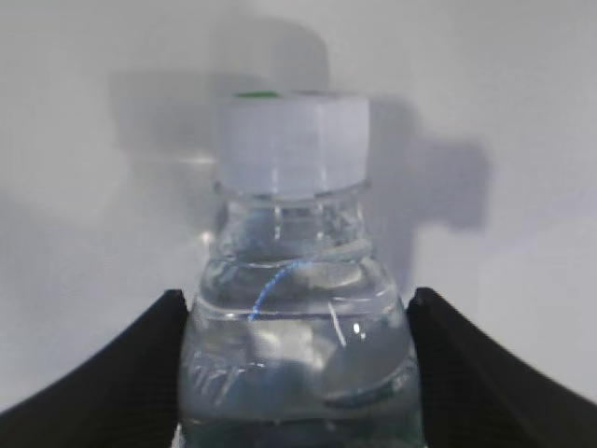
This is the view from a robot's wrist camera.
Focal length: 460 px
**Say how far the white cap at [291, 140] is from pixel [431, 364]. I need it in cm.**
6.1

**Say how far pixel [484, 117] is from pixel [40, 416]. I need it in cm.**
11.6

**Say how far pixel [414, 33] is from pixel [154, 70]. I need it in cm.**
6.6

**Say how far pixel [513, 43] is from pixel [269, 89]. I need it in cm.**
6.3

